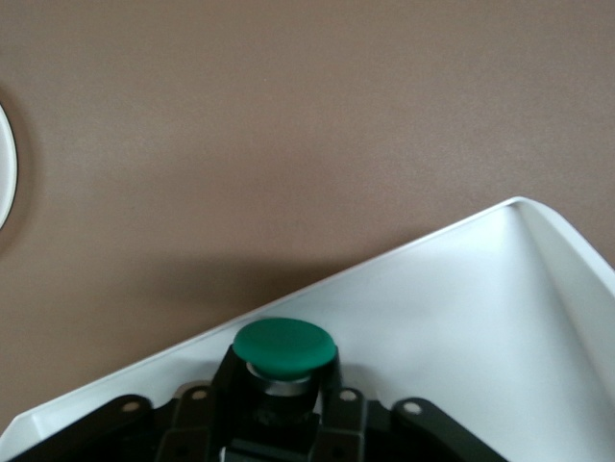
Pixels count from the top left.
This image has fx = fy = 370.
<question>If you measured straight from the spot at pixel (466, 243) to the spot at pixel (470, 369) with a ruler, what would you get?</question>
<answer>5 cm.</answer>
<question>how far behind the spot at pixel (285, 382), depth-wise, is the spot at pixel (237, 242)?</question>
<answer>12 cm.</answer>
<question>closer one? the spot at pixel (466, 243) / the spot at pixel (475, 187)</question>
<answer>The spot at pixel (466, 243).</answer>
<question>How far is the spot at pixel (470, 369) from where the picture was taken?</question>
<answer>15 cm.</answer>
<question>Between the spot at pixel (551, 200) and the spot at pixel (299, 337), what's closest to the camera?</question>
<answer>The spot at pixel (299, 337).</answer>
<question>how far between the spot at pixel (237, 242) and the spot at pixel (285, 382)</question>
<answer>13 cm.</answer>
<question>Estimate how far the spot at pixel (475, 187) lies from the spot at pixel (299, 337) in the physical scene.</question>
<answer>14 cm.</answer>
